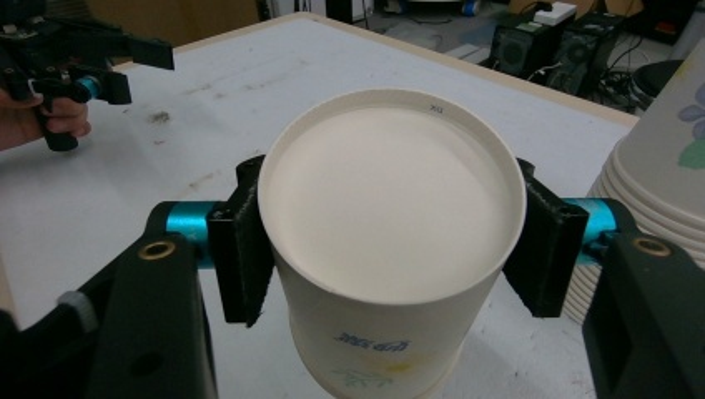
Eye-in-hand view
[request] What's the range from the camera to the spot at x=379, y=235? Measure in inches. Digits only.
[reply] 3.2
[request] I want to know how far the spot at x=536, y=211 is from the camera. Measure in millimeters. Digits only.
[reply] 85
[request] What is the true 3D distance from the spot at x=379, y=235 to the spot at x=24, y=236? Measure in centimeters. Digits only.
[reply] 33.5
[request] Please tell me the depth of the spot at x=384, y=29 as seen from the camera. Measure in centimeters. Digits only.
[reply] 250.7
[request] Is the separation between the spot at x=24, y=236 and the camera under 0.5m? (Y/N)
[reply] Y
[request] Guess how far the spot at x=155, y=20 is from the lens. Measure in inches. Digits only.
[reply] 62.7
